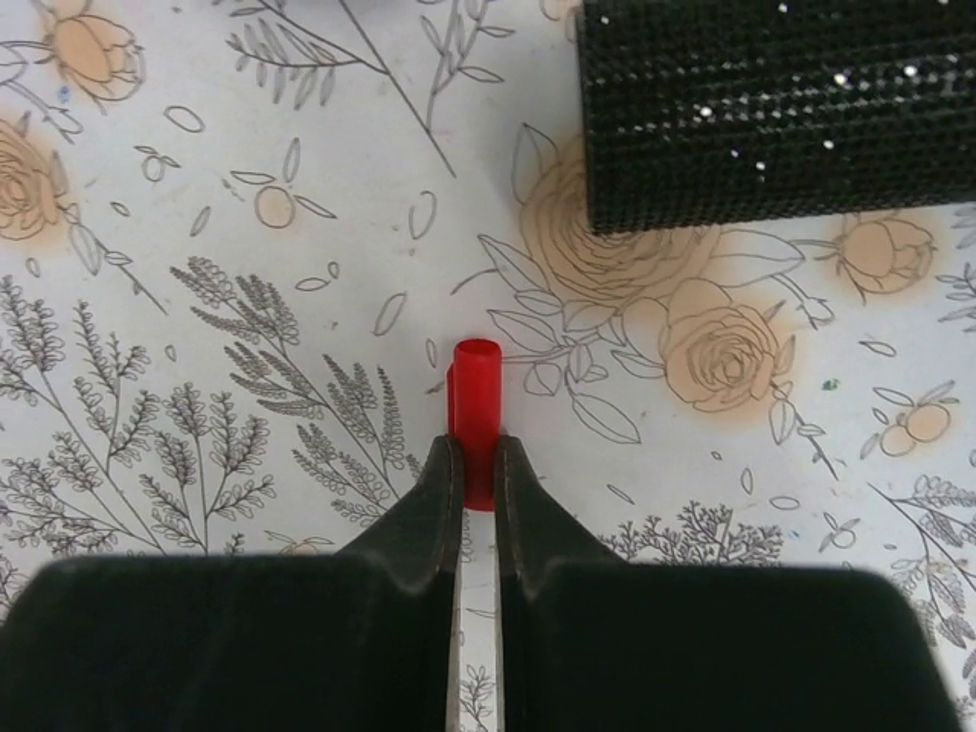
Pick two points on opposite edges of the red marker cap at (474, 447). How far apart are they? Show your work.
Real span ≈ 4.4 cm
Edge pixels: (474, 339), (474, 510)
Span in the image = 510 − 339 = 171 px
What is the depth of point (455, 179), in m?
0.129
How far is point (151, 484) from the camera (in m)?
0.168
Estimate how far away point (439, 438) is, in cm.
14.5
